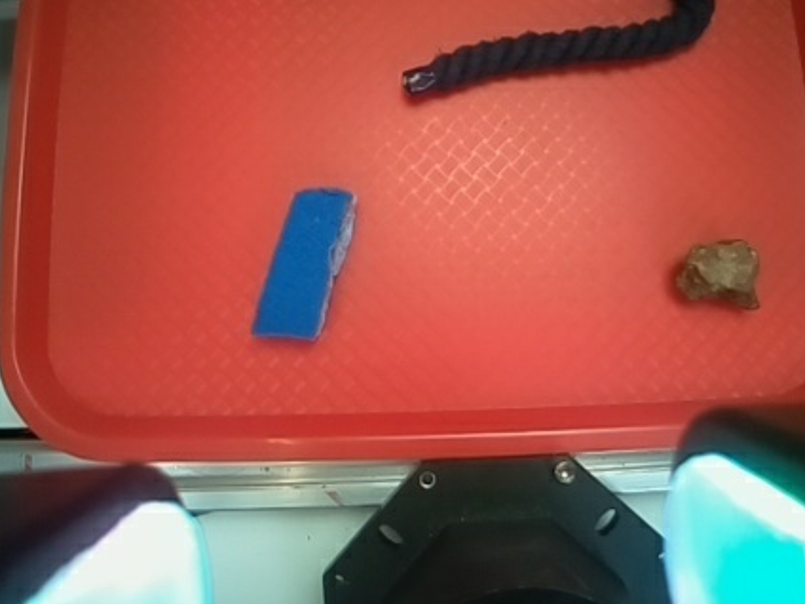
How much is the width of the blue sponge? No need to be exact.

3 cm

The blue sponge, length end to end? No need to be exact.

7 cm

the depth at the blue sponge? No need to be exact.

27 cm

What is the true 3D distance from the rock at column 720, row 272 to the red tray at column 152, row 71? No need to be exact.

28 cm

